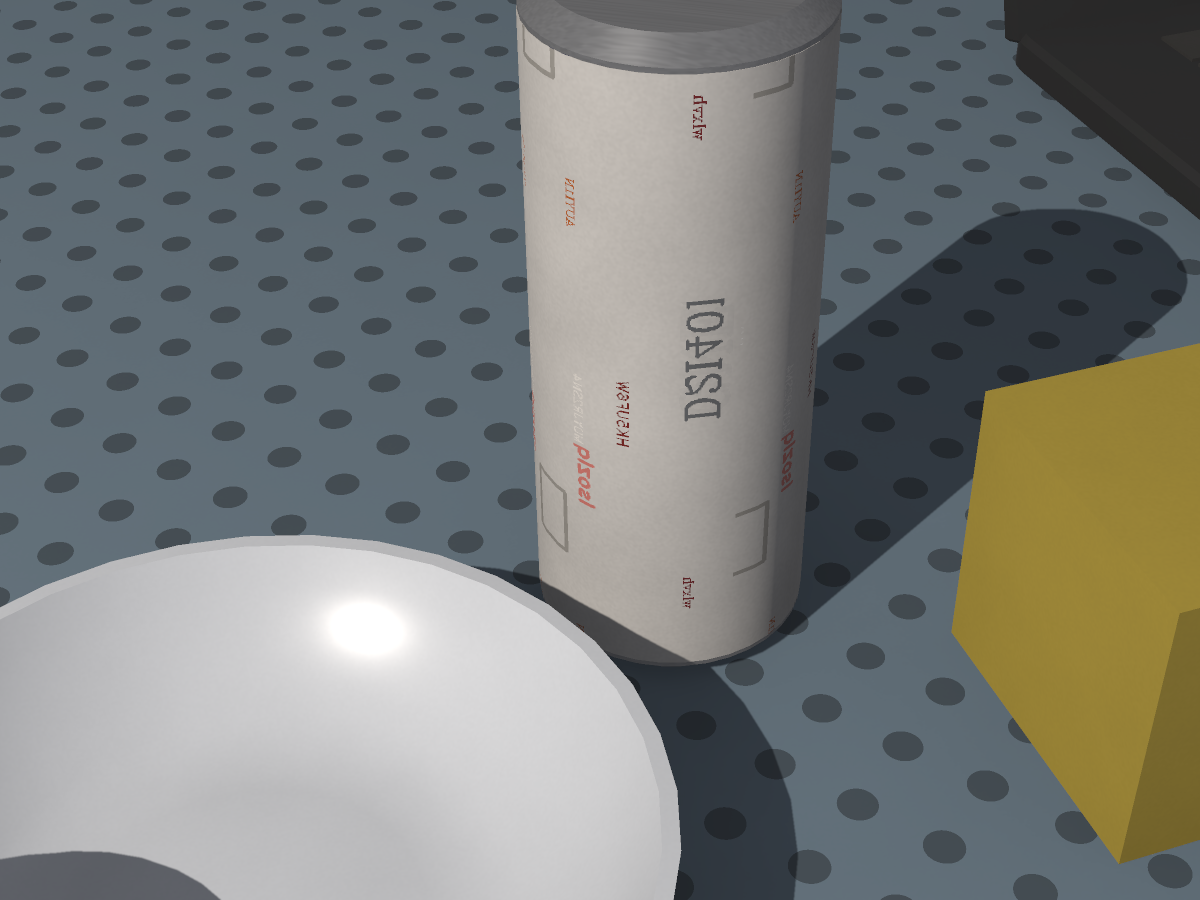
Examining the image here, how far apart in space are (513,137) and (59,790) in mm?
265

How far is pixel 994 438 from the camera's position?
13.27 inches

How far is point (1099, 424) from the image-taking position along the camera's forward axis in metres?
0.33

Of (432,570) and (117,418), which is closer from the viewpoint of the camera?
(432,570)

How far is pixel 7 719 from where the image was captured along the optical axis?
334 millimetres

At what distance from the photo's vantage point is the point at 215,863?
12.73 inches

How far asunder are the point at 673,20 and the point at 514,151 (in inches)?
9.76

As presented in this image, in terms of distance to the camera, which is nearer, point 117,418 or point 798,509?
point 798,509

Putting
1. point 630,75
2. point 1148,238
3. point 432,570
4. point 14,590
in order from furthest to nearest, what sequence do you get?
point 1148,238, point 14,590, point 432,570, point 630,75

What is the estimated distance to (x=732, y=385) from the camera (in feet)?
1.06

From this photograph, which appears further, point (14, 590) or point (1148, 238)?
point (1148, 238)

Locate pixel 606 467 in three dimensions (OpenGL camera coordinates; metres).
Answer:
(0.001, -0.003, -0.335)

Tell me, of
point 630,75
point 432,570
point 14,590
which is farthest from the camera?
point 14,590

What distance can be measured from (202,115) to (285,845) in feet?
0.95

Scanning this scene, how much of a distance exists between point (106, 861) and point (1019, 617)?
16.9 cm

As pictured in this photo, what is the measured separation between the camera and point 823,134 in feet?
1.00

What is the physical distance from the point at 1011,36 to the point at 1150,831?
0.31 metres

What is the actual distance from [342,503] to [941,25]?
0.29 metres

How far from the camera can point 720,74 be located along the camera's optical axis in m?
0.28

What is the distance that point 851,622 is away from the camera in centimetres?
37.6

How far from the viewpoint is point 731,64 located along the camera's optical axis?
28.4 centimetres

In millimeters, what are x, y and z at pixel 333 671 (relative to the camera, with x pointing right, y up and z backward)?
(-50, -41, -349)

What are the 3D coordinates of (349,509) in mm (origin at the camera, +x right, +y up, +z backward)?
(-54, -13, -406)
